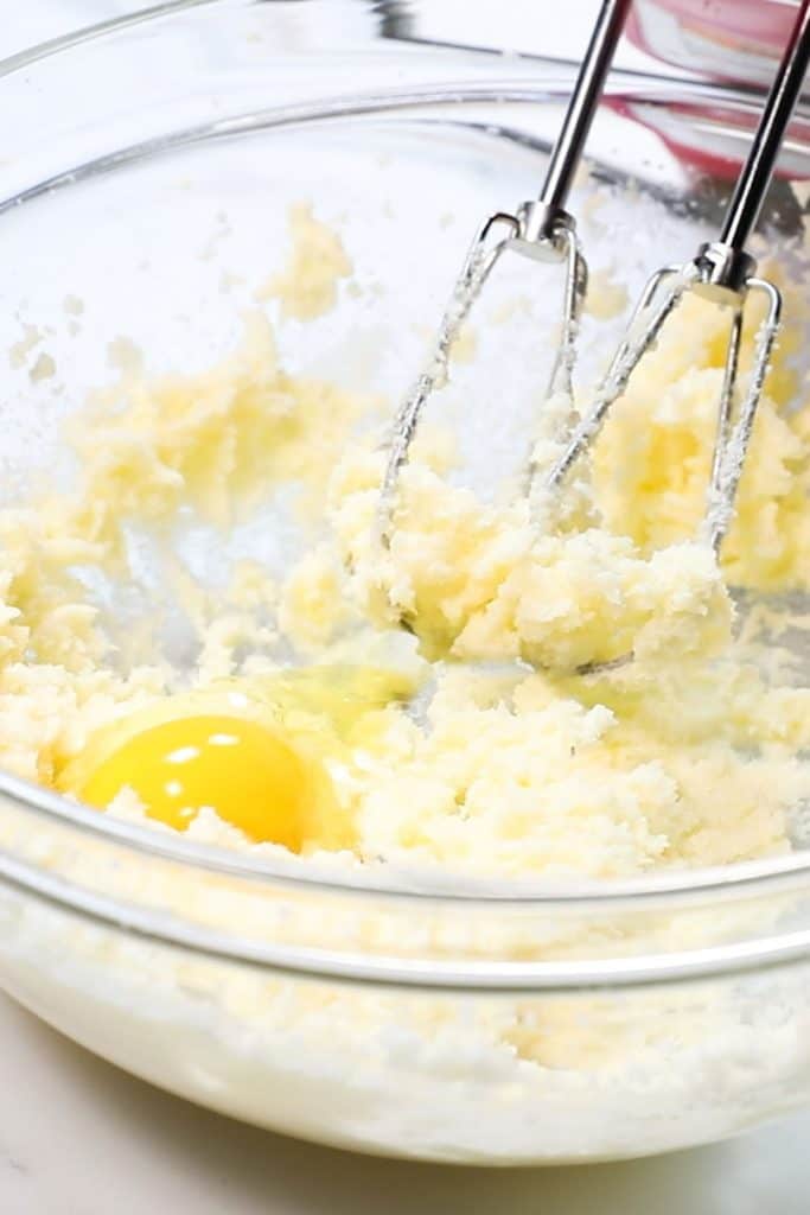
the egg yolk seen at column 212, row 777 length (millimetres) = 39
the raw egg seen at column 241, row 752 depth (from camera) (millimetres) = 428
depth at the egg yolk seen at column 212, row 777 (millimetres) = 421
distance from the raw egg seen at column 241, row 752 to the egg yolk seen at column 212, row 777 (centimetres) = 1
